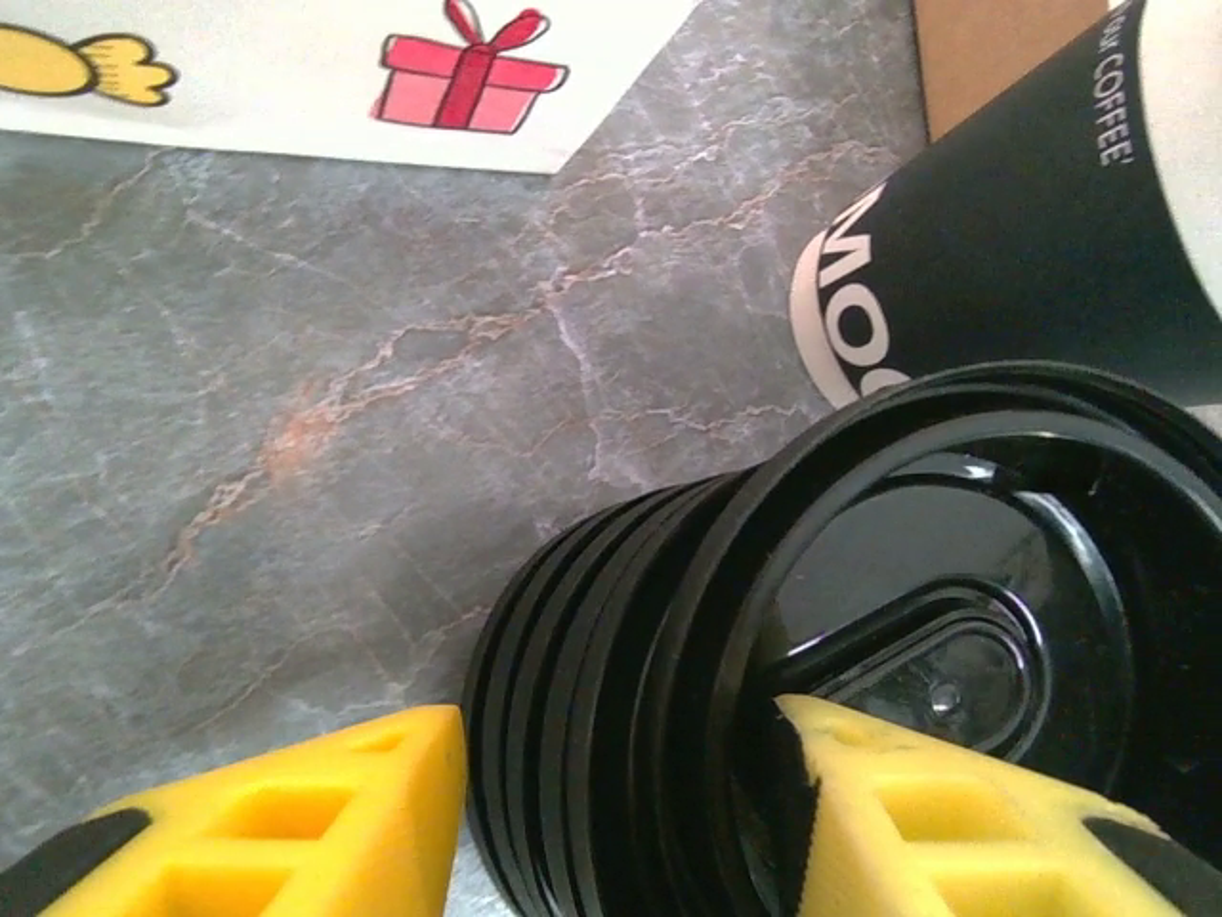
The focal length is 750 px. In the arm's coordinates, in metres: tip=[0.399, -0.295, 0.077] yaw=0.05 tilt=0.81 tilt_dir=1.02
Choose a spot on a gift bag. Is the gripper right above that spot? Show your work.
Gift bag: at (472, 85)
Where the gripper would land: (611, 738)
Offset right in the picture ~ -0.010 m
Offset up in the picture ~ 0.108 m
Picture right, in the arm's axes = (cos(yaw), sin(yaw)) = (cos(0.05), sin(0.05)) = (0.999, 0.050)
Picture up, in the arm's axes = (-sin(yaw), cos(yaw)) = (-0.050, 0.999)
Move = offset right * picture right + offset up * picture up = -0.010 * (0.999, 0.050) + 0.108 * (-0.050, 0.999) = (-0.015, 0.107) m
Goal = tip + move = (0.399, -0.295) + (-0.015, 0.107) = (0.384, -0.188) m
Distance to move = sqrt((-0.015)**2 + 0.107**2) = 0.108 m
Lined up (within 0.02 m)? 0.108 >= 0.02, so no
